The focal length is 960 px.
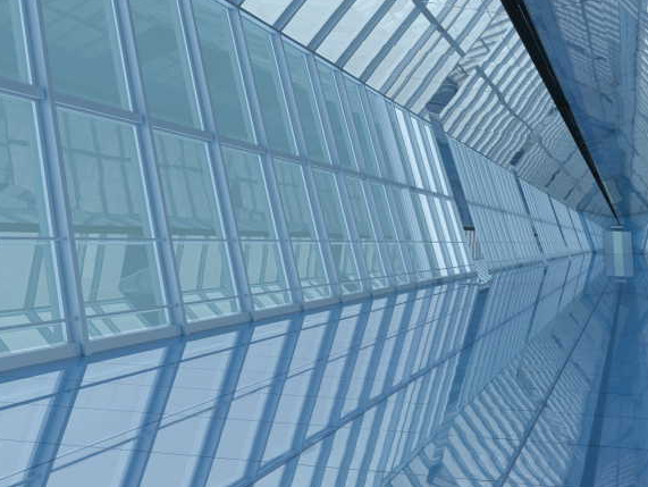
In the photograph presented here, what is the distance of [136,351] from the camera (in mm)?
9338

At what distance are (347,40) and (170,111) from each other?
20425mm

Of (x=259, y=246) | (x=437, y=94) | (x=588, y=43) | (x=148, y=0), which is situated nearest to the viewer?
(x=588, y=43)

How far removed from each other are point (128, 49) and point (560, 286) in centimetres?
1545

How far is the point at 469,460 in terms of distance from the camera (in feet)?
16.8

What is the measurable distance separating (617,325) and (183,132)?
6.08 meters

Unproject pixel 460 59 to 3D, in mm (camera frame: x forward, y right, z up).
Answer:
(15611, 2222, 2889)

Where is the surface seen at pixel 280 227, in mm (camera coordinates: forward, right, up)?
(14828, -632, 260)

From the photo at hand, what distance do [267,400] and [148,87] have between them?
103 ft

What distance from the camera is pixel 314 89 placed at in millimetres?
18870

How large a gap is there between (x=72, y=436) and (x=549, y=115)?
55.9 ft

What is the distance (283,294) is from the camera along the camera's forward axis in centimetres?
3138

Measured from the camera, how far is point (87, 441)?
17.8 ft

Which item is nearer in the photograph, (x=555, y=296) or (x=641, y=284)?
(x=555, y=296)

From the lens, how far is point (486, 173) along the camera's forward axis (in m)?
41.8

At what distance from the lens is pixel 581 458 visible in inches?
206

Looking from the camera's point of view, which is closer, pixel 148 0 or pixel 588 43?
pixel 588 43

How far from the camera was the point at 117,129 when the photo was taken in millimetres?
37205

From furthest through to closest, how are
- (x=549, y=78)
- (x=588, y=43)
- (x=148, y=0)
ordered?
(x=148, y=0)
(x=549, y=78)
(x=588, y=43)

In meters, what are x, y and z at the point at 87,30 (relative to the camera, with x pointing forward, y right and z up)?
(39.95, -9.93, 8.63)

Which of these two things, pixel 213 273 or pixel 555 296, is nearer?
pixel 555 296

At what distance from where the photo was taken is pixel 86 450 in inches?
206

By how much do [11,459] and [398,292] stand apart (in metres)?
15.4
